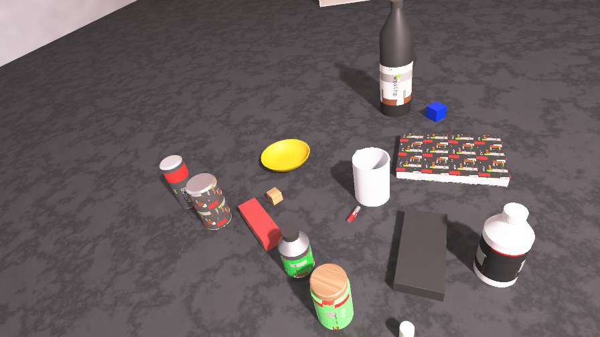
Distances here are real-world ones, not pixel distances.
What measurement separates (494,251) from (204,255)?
538 millimetres

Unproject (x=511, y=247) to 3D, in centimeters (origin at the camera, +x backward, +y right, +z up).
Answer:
(-47.0, 30.6, -11.4)

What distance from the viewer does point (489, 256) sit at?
19.94 inches

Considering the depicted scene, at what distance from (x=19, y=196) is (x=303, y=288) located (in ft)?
3.116

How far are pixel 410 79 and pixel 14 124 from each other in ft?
5.455

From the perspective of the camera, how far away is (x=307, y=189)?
0.792m

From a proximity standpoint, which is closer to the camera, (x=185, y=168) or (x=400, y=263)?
(x=400, y=263)

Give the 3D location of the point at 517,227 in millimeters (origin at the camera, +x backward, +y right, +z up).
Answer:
(-465, 310, -84)

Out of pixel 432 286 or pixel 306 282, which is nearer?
pixel 432 286

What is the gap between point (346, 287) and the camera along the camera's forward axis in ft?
1.556

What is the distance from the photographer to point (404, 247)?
0.591 m

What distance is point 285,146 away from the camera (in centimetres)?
92.1

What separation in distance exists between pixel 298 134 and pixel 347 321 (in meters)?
0.587

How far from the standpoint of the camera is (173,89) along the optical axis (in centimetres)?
142.9

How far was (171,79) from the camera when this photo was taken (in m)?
1.527

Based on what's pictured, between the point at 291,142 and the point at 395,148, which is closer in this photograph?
the point at 395,148

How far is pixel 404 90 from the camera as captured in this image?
0.914 meters
